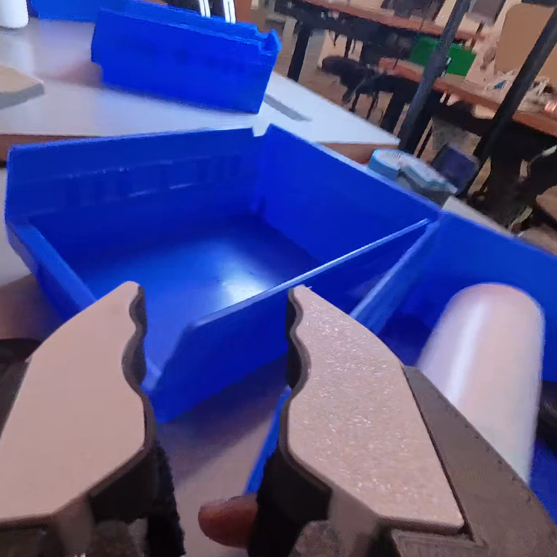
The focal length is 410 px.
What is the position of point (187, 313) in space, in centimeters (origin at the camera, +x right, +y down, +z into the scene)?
(-8.0, 3.1, 33.4)

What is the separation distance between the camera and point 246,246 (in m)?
0.442

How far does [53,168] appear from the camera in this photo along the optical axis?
298 mm

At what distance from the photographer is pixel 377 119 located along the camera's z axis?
3.189 m

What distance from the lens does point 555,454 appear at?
32.9 cm

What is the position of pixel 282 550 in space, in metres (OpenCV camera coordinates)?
(0.000, 0.130, 0.186)

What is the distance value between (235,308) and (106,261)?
209 mm

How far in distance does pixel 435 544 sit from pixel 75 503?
0.179 ft

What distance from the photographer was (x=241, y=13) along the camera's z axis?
4.799 metres

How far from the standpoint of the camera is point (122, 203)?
1.204 ft

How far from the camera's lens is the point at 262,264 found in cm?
42.4

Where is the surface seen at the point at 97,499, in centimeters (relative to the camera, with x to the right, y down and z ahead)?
(-3.0, 3.6, 5.9)

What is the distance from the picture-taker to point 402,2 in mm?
3221

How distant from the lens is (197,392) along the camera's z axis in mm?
250
